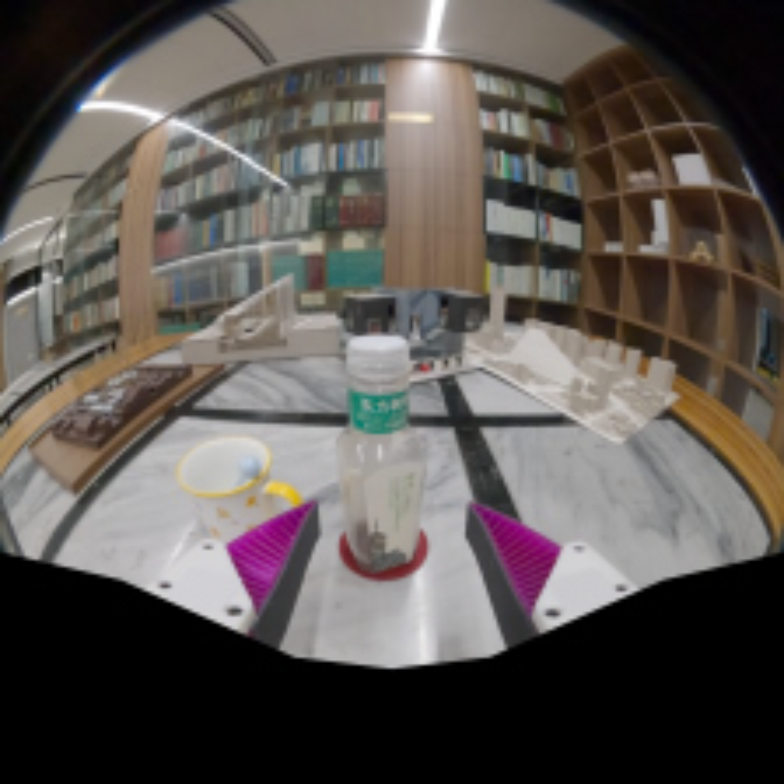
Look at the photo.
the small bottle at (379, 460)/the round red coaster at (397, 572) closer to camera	the small bottle
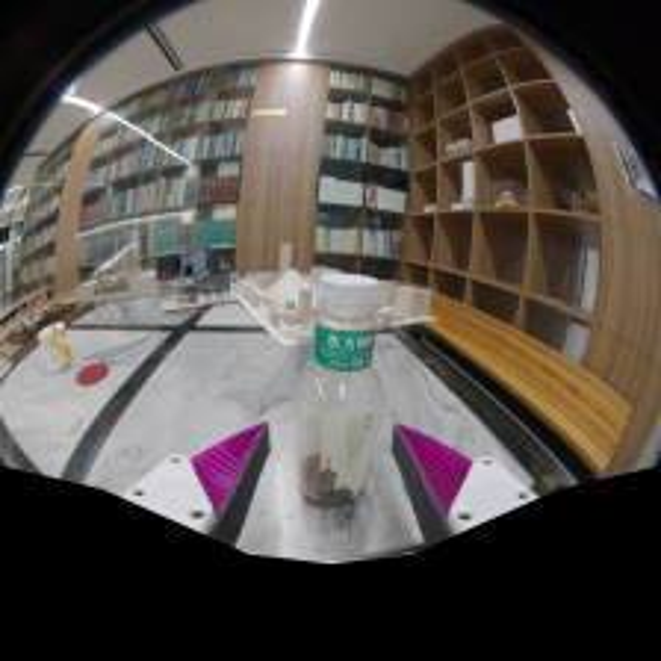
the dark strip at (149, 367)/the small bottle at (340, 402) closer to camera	the small bottle
